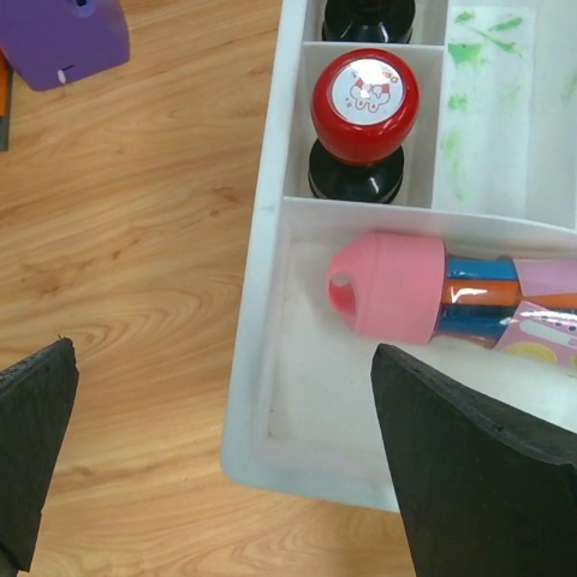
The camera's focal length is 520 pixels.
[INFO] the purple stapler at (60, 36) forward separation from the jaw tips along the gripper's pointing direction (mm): 379
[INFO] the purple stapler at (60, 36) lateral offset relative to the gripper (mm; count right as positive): -147
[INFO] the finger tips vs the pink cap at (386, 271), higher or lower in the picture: lower
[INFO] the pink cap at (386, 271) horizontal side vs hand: right
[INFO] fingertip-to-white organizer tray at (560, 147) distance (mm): 157
